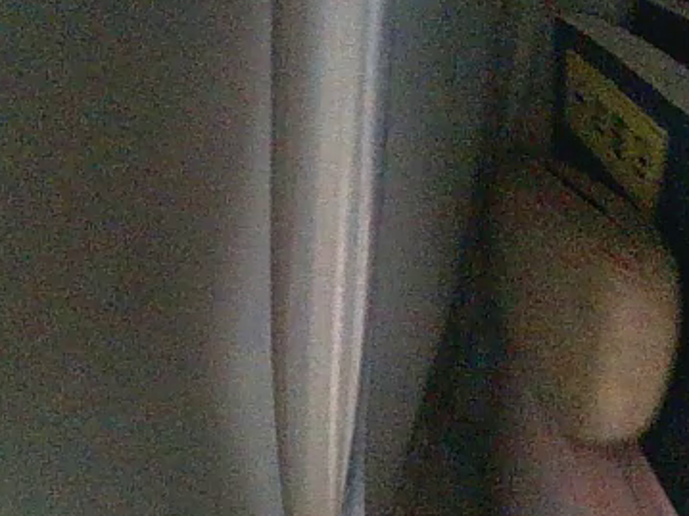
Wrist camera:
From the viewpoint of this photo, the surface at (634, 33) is 0.28 metres away.
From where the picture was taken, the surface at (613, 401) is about 0.20 metres away.
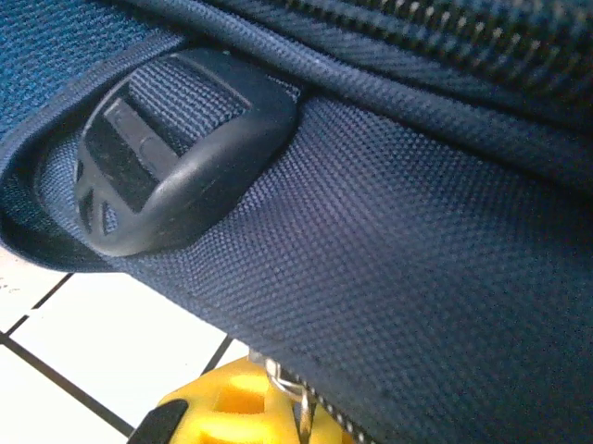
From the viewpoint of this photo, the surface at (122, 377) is 0.15 metres away.
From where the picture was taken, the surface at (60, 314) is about 0.17 metres away.
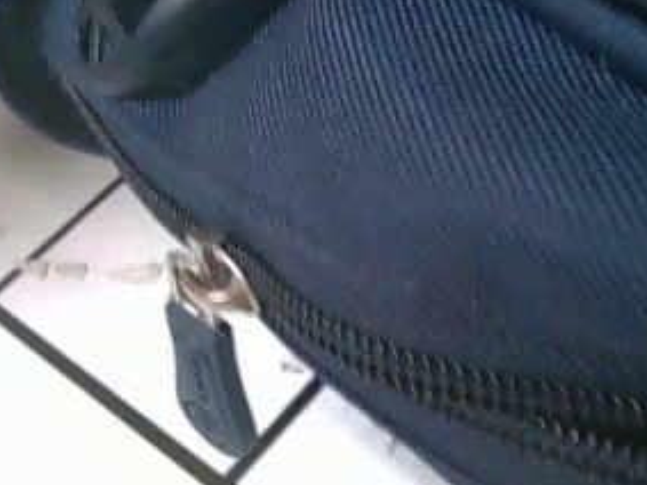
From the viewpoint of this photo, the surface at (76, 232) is 0.25 metres away.
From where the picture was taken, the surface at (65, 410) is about 0.21 metres away.
